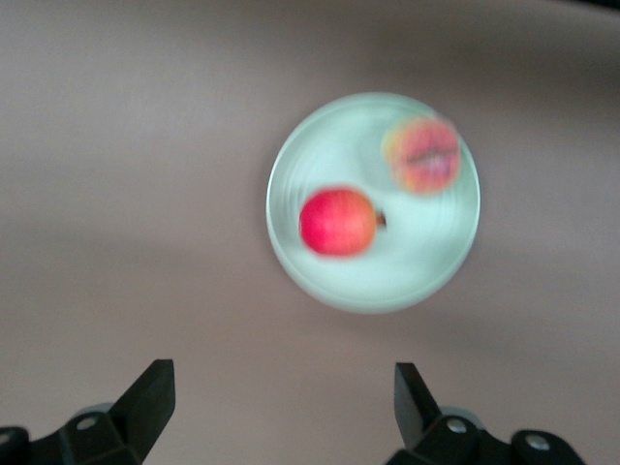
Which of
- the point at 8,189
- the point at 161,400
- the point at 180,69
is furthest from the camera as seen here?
the point at 8,189

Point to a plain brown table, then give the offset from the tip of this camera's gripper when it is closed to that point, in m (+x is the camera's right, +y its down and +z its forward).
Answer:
(117, 174), offset (-0.213, -0.128, 0.264)

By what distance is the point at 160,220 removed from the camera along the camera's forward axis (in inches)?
17.07

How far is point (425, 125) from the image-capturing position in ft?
1.133

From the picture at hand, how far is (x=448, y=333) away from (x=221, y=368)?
0.277 metres

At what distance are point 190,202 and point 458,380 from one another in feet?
1.252

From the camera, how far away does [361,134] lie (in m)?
0.408

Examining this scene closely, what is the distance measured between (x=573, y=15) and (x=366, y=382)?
46.0cm

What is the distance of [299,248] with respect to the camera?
16.68 inches

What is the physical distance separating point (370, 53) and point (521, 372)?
0.408m

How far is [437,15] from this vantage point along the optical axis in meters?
0.390

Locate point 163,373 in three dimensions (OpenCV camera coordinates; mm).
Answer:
(-55, 52, 138)

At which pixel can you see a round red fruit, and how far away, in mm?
[336, 221], 364 mm

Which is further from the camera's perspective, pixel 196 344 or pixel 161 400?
pixel 196 344

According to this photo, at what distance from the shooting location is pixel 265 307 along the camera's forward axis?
44.5 centimetres

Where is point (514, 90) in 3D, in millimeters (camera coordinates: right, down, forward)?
(217, -154, 398)

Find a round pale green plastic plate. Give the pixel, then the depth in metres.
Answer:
[320, 276], 0.427 metres

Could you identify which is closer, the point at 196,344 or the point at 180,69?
the point at 180,69

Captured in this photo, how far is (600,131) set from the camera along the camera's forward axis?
0.401m

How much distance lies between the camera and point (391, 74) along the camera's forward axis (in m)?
0.400
